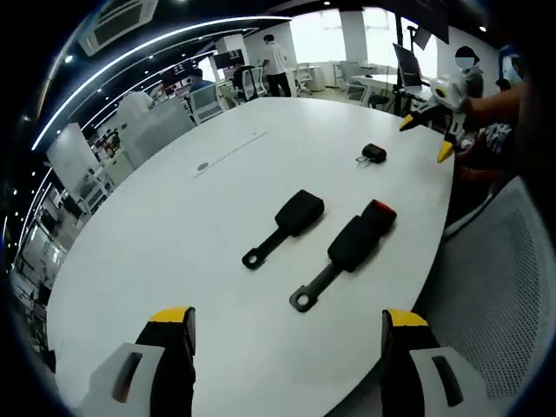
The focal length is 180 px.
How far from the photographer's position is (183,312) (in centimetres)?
8.4

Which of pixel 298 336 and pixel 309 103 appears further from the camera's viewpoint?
pixel 309 103

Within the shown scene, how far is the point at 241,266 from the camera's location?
27.4cm

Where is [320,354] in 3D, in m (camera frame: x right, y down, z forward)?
(0.041, 0.161, 0.177)

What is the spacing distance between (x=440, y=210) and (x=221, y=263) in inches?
16.54

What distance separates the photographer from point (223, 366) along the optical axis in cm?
17.7

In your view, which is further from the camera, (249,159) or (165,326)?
(249,159)

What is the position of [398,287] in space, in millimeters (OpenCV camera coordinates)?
(155, 91, 210)

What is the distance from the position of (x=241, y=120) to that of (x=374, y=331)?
884mm

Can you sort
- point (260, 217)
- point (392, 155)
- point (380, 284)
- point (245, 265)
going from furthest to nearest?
1. point (392, 155)
2. point (260, 217)
3. point (245, 265)
4. point (380, 284)

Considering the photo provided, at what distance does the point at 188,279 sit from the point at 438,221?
1.517 ft

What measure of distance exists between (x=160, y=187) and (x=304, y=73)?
4.393 meters

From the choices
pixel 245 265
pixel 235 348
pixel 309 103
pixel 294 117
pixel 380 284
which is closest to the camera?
pixel 235 348

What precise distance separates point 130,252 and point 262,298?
0.369m

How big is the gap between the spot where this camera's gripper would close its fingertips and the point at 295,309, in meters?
0.119

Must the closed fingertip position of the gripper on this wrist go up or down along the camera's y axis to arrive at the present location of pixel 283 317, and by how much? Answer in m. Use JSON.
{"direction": "down", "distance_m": 0.066}

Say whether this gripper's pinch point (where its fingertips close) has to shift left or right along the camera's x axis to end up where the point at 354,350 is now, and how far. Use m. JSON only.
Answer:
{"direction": "right", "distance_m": 0.080}

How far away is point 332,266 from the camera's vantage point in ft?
0.810

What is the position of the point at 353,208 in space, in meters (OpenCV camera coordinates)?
(0.119, -0.023, 0.312)

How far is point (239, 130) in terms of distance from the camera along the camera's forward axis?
65.1cm

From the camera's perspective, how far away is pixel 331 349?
17.9 centimetres

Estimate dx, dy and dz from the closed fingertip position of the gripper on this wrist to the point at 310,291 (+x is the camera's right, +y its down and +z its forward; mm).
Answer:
(29, 34, 114)

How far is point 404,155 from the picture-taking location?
1.302 feet

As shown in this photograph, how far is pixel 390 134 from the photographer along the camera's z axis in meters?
0.483

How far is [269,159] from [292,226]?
246 mm

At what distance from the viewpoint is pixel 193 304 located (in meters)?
0.241

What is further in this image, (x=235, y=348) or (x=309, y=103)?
(x=309, y=103)
